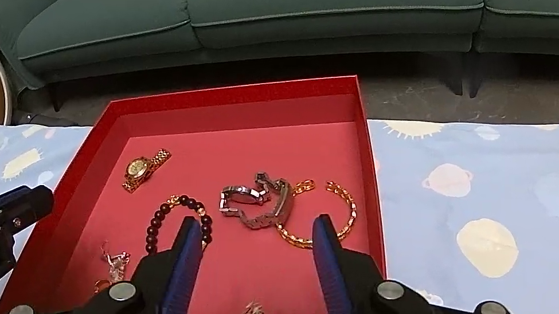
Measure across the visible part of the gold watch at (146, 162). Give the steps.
Actual size ≈ 5.0 cm
Opposite edges: (122, 186), (161, 149)
Apparent size = √((161 - 122)² + (186 - 149)²) = 54 px
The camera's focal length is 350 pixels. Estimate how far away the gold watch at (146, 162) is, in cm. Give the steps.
Distance = focal length · actual size / apparent size = 350 · 5.0 / 54 = 32.4 cm
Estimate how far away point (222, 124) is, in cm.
32.8
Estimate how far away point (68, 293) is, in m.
0.224
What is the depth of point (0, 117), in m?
1.008
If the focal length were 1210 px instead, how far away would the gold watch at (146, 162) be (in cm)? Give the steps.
Distance = focal length · actual size / apparent size = 1210 · 5.0 / 54 = 112.0 cm
